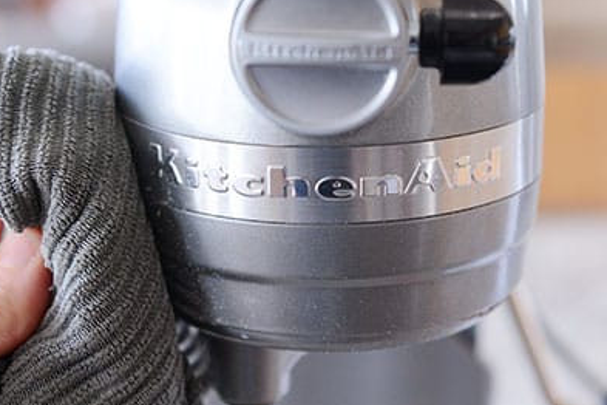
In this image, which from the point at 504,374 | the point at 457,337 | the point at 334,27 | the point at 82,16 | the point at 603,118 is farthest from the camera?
the point at 82,16

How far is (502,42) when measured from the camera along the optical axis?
0.32 meters

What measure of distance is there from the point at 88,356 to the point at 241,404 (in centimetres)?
8

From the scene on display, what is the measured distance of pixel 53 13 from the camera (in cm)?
272

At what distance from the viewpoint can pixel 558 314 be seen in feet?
2.90

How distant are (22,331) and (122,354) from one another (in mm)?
51

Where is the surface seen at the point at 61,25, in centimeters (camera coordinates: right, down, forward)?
(-52, -38, 228)

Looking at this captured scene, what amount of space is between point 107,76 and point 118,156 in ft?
0.15

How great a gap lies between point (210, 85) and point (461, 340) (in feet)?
0.87

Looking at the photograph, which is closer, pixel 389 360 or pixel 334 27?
pixel 334 27

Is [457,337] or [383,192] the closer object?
[383,192]

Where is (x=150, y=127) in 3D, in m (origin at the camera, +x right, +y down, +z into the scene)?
(-0.05, -0.03, 0.36)

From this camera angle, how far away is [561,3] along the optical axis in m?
2.22

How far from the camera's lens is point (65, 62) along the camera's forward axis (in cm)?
39

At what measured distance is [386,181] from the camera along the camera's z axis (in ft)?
1.12

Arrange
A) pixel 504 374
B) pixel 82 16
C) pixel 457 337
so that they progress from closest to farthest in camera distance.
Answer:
pixel 457 337 → pixel 504 374 → pixel 82 16

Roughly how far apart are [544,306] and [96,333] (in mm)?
599

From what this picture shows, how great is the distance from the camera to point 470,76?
33 centimetres

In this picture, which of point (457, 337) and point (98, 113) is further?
point (457, 337)

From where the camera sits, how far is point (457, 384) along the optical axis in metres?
0.59

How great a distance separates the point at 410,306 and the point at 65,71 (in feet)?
0.49

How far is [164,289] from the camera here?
376 millimetres

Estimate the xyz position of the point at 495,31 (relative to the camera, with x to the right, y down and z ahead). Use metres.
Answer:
(0.06, -0.05, 0.32)
